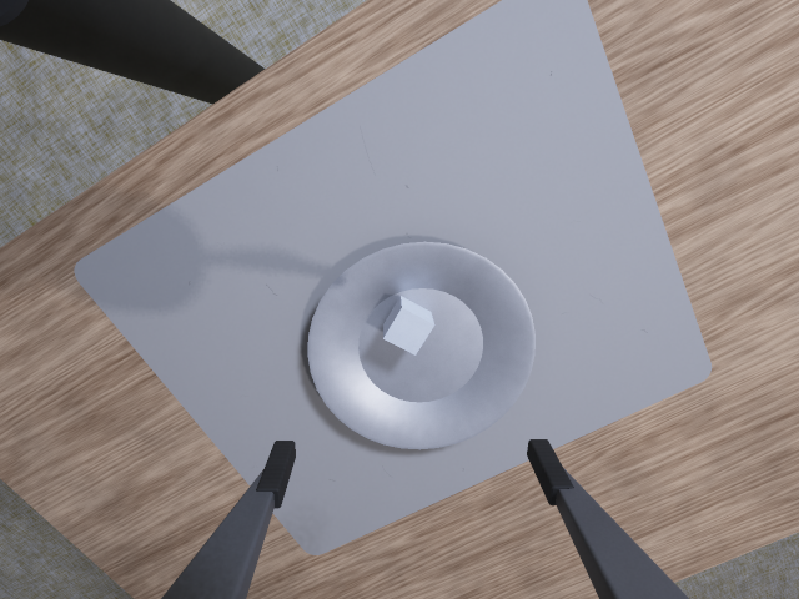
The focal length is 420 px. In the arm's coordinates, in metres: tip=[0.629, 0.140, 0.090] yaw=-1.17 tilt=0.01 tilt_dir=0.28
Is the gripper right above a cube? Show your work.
Cube: at (408, 326)
Where the gripper would land: (399, 296)
Gap right in the picture ~ 0.006 m
Gap up in the picture ~ -0.014 m
Picture right, in the arm's axes = (cos(yaw), sin(yaw)) = (cos(-1.17), sin(-1.17)) = (0.390, -0.921)
Picture up, in the arm's axes = (-sin(yaw), cos(yaw)) = (0.921, 0.390)
Move = gap right * picture right + gap up * picture up = 0.006 * (0.390, -0.921) + (-0.014) * (0.921, 0.390) = (-0.011, -0.011) m
Target = tip + move = (0.629, 0.140) + (-0.011, -0.011) = (0.618, 0.129) m
Distance to move = sqrt((-0.011)**2 + (-0.011)**2) = 0.016 m
Lined up (within 0.02 m)? 0.016 < 0.02, so yes
